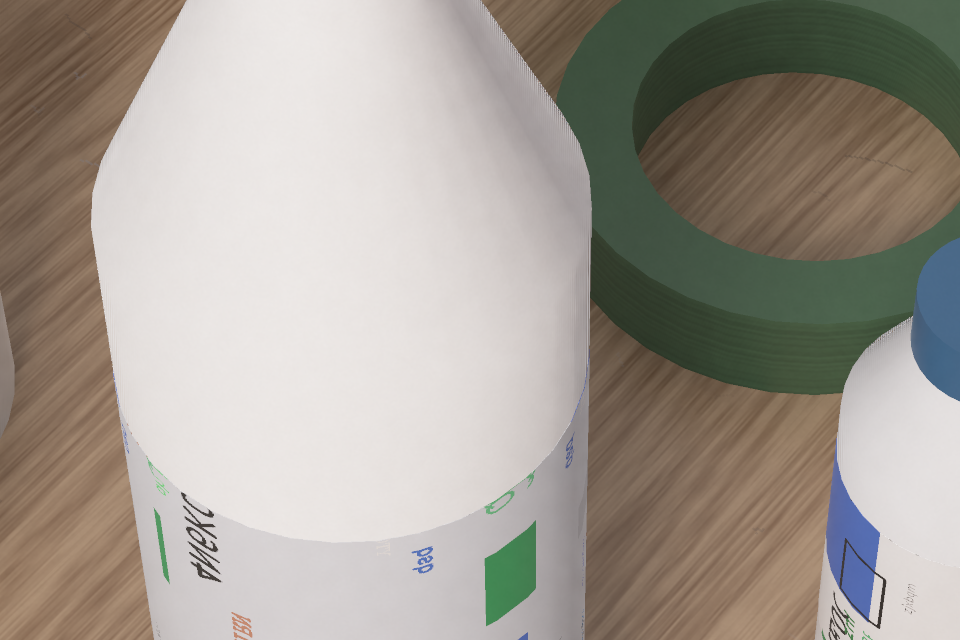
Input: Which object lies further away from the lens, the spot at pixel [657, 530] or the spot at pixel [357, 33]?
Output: spot at pixel [657, 530]
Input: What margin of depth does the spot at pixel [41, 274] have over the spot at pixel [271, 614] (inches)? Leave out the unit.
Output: 8.3
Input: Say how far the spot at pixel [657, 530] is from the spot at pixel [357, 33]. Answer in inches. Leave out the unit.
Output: 10.2
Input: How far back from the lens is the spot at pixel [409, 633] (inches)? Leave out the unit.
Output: 21.9
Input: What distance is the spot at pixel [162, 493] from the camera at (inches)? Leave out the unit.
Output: 21.6
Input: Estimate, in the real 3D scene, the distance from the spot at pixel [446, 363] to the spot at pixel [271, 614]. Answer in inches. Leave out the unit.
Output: 2.7
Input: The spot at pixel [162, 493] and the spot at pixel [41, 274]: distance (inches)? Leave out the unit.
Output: 8.8
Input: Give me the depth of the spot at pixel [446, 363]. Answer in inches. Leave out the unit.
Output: 20.0
